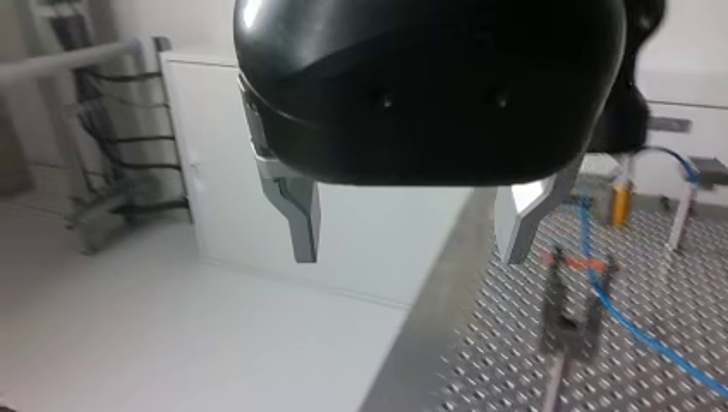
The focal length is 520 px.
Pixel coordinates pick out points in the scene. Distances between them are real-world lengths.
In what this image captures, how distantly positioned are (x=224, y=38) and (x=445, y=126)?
1.81 metres

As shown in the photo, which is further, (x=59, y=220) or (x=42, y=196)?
(x=42, y=196)

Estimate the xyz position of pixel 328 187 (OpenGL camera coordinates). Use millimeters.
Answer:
(-117, 87, -1541)

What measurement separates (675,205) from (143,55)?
1764 millimetres

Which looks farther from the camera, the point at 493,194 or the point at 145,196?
the point at 145,196

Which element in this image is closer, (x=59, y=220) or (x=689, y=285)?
(x=689, y=285)

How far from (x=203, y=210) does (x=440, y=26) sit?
5.874 ft

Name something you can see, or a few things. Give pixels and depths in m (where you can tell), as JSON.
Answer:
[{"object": "post", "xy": [560, 344], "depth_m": 0.297}, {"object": "white cabinet", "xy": [213, 172], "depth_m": 1.679}, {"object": "clip", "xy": [577, 261]}]

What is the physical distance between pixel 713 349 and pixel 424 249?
1.07 m

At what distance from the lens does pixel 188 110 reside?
1609 mm

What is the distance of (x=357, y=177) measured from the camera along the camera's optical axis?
96 millimetres

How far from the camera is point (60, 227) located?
2138mm

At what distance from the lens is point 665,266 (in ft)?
1.90

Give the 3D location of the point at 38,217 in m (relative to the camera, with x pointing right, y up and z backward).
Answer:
(-1.403, 0.001, -2.230)

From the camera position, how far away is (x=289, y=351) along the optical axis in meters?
1.49

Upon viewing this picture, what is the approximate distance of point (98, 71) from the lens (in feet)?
6.06

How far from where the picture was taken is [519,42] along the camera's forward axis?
76 mm

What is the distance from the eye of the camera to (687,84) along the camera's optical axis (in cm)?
120.3
